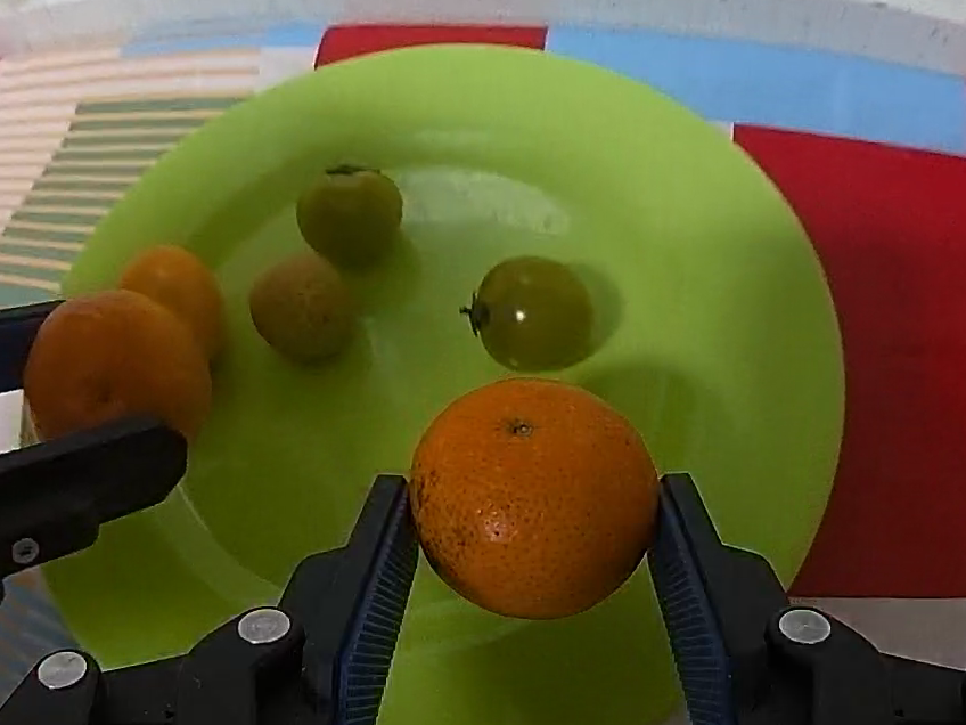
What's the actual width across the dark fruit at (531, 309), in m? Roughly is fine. Best guess: 0.03 m.
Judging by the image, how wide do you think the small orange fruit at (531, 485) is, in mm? About 38 mm across.
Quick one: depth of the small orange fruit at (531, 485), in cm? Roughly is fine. 10 cm from the camera.
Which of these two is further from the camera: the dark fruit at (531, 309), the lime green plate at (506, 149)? I think the lime green plate.
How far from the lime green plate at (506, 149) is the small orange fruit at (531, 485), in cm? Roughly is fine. Around 13 cm, point to point.
